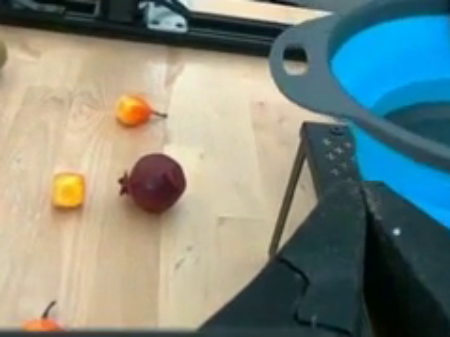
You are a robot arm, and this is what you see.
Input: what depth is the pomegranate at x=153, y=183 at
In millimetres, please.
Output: roughly 501mm
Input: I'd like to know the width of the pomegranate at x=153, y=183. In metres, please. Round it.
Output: roughly 0.05m
